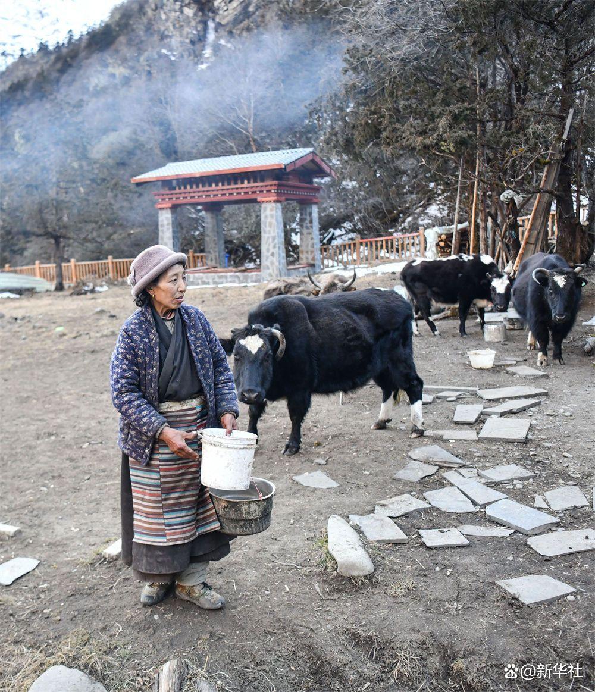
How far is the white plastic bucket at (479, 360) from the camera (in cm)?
847.7
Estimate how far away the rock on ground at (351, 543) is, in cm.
374.0
